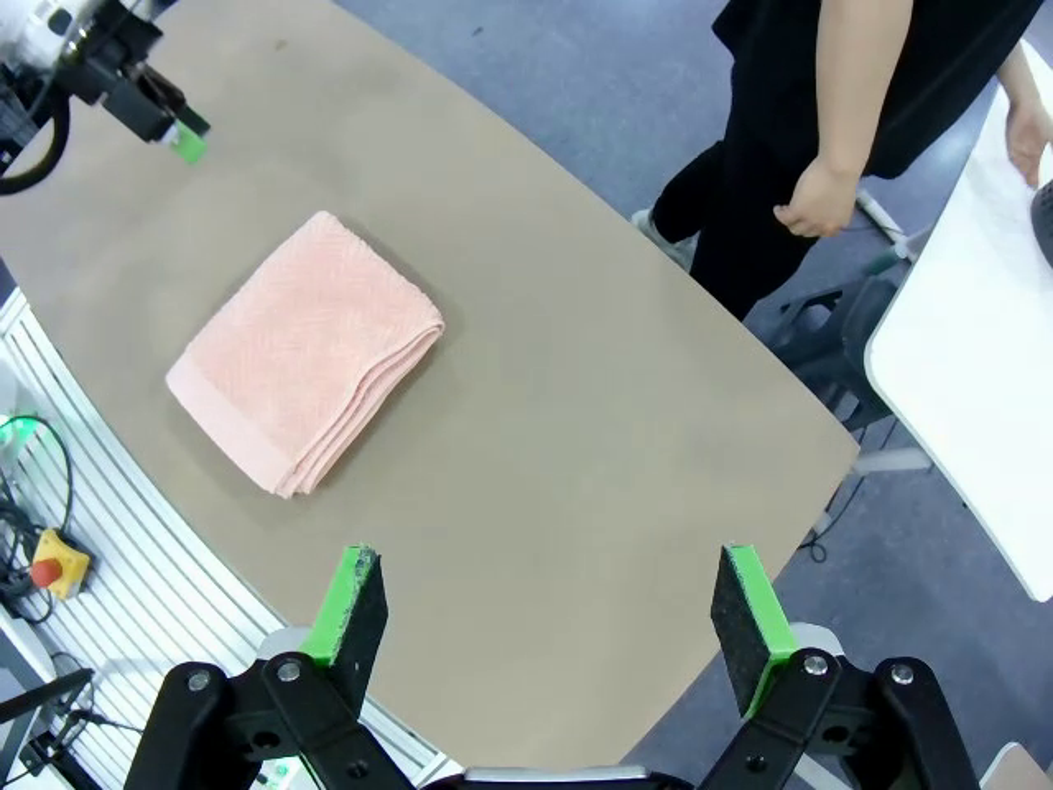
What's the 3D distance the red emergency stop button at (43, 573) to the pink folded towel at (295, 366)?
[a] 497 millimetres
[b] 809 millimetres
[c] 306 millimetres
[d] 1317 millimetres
[a]

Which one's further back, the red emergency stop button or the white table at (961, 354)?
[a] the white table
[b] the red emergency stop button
[a]

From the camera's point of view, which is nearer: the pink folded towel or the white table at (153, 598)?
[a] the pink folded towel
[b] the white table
[a]

